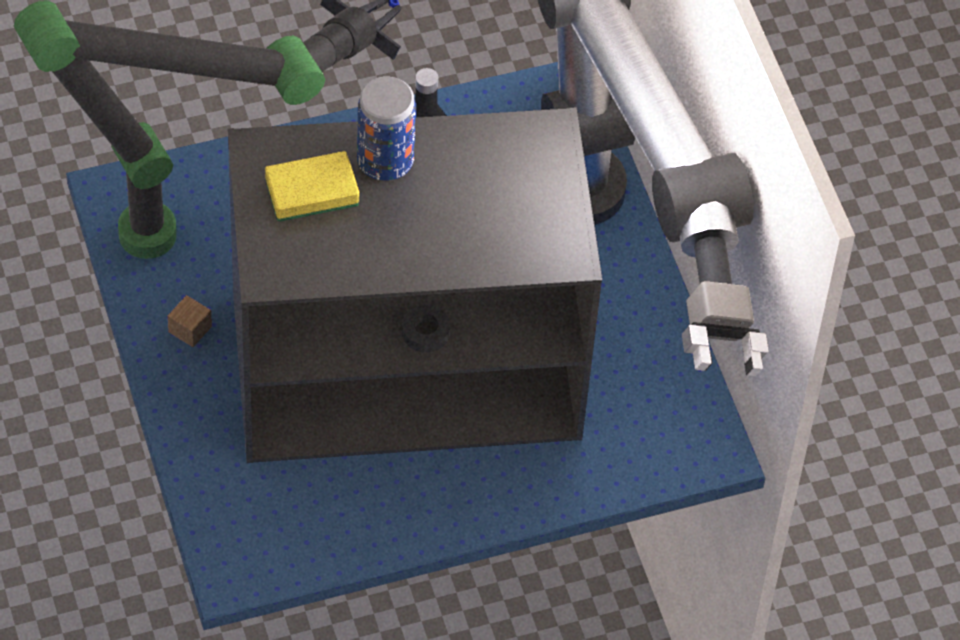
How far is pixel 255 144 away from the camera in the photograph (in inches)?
175.30

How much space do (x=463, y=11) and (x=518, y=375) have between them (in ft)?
5.276

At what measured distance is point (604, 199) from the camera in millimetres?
4856

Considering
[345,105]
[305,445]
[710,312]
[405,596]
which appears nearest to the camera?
[710,312]

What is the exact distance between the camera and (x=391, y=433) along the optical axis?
4.662 meters

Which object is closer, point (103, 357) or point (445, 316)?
point (445, 316)

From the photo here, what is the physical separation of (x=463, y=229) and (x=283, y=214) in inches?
8.96

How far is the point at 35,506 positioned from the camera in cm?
560.4

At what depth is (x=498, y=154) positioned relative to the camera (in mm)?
4459

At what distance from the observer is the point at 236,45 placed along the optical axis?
4450 millimetres

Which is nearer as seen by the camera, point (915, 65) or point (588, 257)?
point (588, 257)

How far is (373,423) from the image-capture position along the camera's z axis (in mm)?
4669

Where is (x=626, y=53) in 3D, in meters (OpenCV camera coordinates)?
(0.191, -0.348, 4.539)

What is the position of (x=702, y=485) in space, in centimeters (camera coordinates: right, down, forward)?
(29.7, 22.1, 464.6)

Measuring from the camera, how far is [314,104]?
6073 mm

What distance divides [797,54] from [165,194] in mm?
1671

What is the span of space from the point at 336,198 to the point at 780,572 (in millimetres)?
1491
